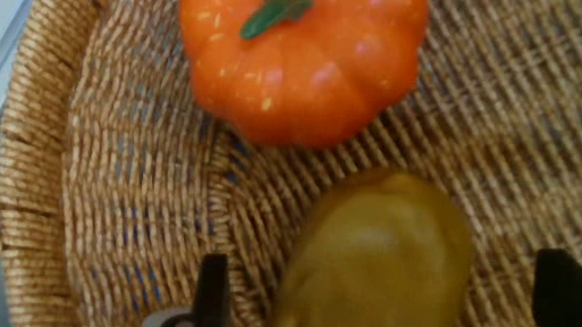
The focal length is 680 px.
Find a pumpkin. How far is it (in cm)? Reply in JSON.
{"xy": [306, 10], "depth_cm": 20.0}
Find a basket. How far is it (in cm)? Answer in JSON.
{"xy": [58, 165], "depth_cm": 22.0}
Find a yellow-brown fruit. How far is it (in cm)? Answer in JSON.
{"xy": [376, 273], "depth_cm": 18.3}
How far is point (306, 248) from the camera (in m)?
0.192
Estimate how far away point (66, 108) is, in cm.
22.3
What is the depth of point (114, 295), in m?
0.229
